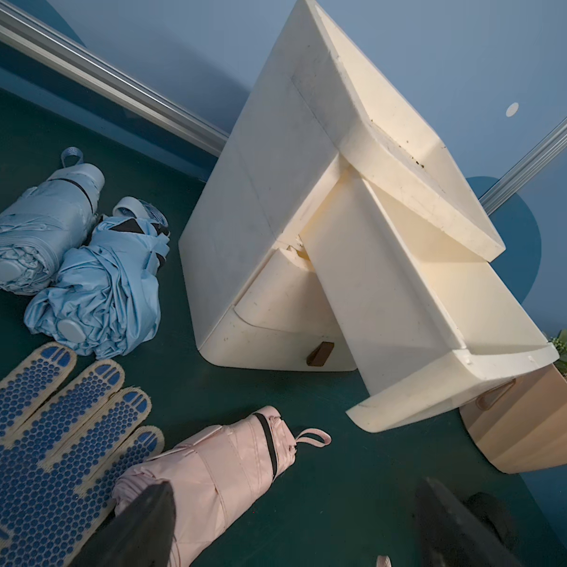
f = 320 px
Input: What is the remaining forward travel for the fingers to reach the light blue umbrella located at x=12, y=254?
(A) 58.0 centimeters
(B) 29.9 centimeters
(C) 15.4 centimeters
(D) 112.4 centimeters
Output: C
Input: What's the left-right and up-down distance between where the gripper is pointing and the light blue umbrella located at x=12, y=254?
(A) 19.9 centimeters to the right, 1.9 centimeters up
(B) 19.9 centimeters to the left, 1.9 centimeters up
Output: B
